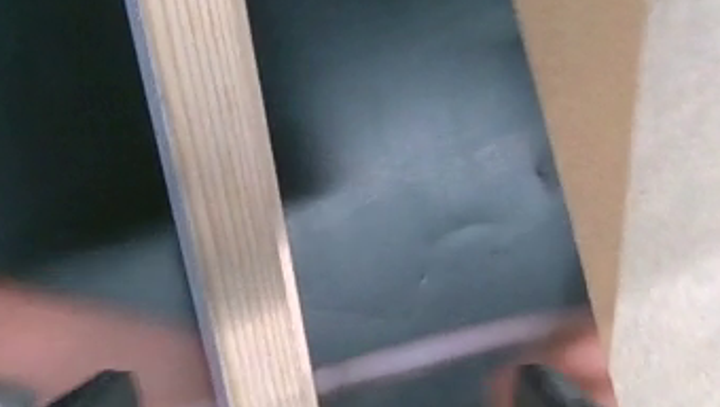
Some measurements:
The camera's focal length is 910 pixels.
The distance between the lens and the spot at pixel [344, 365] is 20.4 centimetres.
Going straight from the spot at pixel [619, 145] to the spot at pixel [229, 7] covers 10.2 centimetres.
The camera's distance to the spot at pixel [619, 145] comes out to 21.1 centimetres.
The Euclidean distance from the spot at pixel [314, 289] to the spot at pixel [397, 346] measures 2.6 centimetres.
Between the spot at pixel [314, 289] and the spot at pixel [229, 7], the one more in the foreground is the spot at pixel [229, 7].
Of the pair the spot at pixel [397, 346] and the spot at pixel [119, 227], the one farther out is the spot at pixel [397, 346].
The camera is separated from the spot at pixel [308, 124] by 18.4 centimetres.
